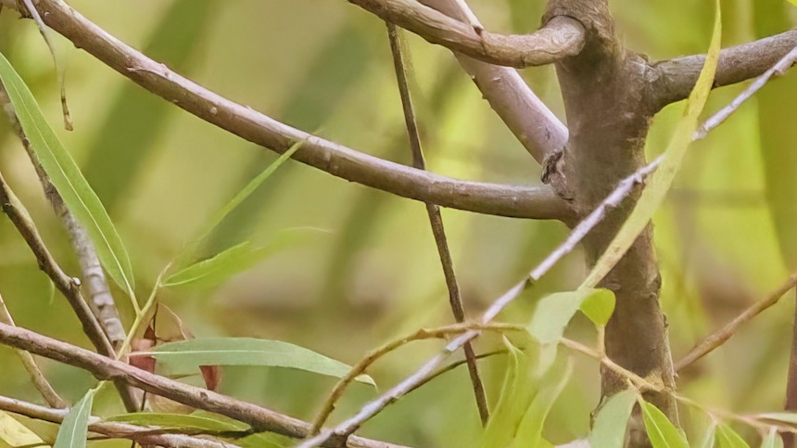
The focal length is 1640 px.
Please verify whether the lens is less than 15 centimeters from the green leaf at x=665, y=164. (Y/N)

N.

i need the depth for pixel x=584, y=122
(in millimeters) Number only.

358

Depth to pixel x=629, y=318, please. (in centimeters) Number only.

36.3

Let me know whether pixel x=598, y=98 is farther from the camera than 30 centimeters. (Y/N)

Y.

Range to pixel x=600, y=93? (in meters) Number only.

0.354

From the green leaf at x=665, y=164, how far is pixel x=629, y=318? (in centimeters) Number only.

8.5

